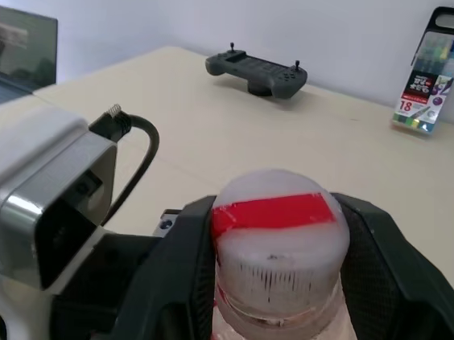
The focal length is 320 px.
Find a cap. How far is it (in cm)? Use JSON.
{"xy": [273, 224], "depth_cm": 7.7}
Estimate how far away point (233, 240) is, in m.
0.08
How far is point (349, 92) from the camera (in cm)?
66.0
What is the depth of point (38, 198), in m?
0.09
